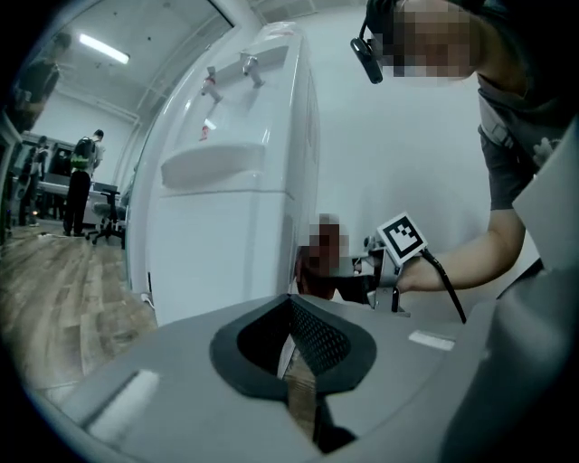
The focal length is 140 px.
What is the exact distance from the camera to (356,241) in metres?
0.365

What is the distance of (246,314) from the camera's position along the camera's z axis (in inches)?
2.88

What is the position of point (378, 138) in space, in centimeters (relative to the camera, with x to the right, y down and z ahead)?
(28.4, -29.3, 34.4)

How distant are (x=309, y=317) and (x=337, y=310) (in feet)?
0.064

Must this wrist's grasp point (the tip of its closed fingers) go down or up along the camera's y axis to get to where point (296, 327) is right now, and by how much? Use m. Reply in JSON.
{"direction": "down", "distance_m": 0.024}

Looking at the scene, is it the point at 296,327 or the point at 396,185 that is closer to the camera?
the point at 296,327

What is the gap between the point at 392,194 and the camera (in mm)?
335

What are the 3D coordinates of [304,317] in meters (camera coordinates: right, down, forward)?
(0.010, 0.061, 0.085)

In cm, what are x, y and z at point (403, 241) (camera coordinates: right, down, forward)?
(17.4, 1.8, 17.3)

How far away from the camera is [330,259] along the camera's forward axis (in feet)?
0.670

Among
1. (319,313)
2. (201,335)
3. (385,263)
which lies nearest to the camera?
(201,335)

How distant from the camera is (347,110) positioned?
1.238ft

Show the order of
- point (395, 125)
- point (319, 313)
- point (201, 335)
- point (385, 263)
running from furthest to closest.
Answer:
point (395, 125), point (385, 263), point (319, 313), point (201, 335)

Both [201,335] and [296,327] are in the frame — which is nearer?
[201,335]

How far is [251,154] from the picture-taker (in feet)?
0.480

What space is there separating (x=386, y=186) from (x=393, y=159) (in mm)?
97

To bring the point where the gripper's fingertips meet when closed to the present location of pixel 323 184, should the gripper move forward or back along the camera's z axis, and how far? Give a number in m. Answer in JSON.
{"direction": "forward", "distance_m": 0.290}

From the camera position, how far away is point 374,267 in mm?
190

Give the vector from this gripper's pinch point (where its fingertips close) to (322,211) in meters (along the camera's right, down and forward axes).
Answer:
(0.089, -0.110, 0.289)

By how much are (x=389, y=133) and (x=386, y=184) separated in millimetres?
185

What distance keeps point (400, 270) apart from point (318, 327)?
0.591 ft

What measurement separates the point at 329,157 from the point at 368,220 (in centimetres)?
22.9

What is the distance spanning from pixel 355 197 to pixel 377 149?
0.583 feet

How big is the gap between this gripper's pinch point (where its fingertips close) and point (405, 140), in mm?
539

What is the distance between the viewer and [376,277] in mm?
177

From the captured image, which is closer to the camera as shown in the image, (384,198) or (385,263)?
(385,263)

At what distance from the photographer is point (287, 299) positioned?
0.320ft
